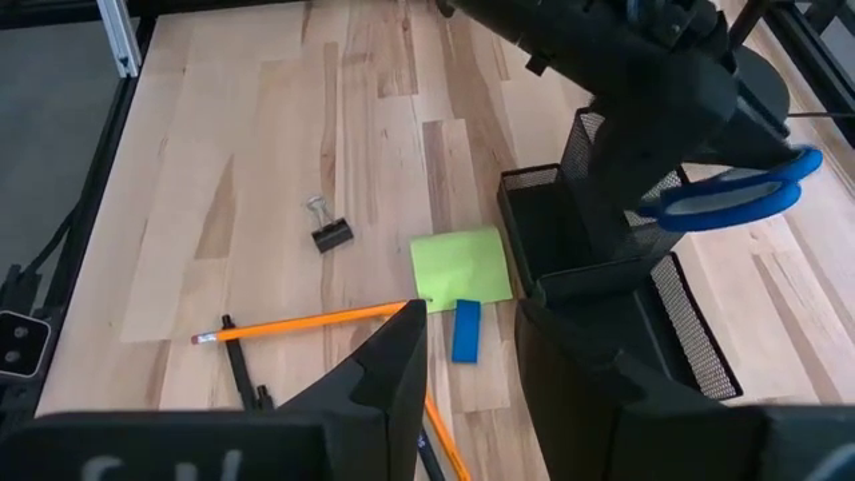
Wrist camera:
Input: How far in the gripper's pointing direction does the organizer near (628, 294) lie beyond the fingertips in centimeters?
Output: 21.8 centimeters
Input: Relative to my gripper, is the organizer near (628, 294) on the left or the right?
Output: right
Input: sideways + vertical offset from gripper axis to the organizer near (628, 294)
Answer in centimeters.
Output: right 14.5 centimeters; down 10.7 centimeters
